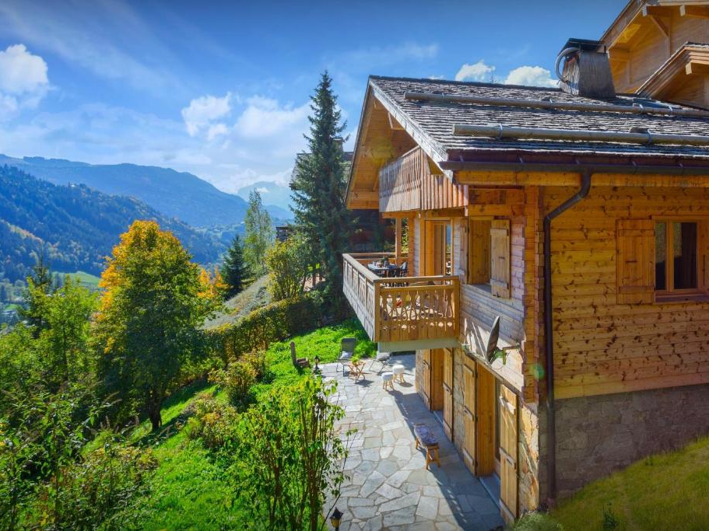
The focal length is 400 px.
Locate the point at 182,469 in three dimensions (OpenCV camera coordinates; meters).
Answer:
(-4.73, 5.59, 10.92)

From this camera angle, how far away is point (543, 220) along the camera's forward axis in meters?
5.96

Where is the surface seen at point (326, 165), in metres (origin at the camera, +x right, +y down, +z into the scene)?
(-1.73, -6.14, 24.49)

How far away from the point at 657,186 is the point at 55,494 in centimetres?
898

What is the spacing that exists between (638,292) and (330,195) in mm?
19331

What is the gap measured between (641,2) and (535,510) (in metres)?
15.3

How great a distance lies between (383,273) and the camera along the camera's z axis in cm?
1289

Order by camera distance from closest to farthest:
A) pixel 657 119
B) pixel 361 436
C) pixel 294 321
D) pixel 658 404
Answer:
pixel 658 404, pixel 657 119, pixel 361 436, pixel 294 321

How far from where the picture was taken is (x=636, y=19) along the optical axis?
1350 cm

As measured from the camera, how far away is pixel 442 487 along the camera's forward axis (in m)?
8.66

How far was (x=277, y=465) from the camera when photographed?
5.60m

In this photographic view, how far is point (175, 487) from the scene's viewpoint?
9.95 meters

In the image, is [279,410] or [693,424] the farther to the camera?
[693,424]

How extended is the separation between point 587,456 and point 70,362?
20.0 meters

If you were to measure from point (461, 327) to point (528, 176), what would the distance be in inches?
160

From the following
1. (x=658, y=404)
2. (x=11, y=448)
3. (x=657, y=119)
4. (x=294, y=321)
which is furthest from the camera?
(x=294, y=321)

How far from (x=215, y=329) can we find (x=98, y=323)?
211 inches

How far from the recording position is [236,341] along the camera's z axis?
68.8 ft

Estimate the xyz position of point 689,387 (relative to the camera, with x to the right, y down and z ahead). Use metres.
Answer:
(5.66, 2.06, 6.88)

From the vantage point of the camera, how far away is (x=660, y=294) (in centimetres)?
689

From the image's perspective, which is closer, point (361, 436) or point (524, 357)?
point (524, 357)

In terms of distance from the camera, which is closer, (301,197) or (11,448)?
(11,448)

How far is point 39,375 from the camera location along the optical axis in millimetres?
14070
